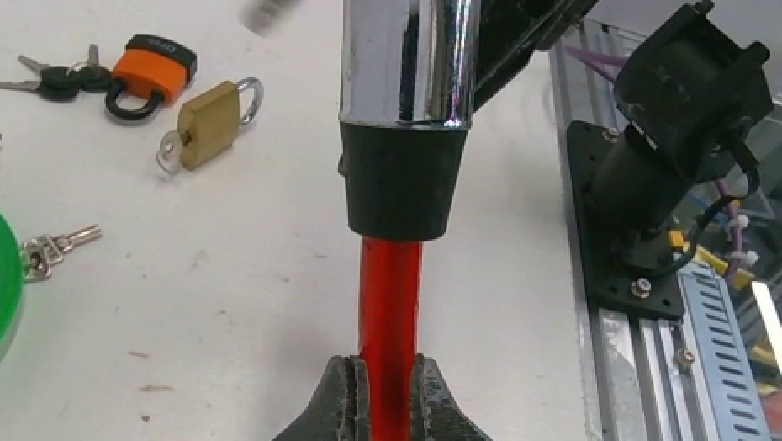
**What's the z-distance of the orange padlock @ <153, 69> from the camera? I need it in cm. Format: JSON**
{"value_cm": 43.7}

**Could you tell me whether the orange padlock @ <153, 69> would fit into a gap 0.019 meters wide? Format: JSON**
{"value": false}

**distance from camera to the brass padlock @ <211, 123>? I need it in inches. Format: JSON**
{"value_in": 15.8}

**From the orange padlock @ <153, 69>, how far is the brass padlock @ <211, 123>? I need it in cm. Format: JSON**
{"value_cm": 7.4}

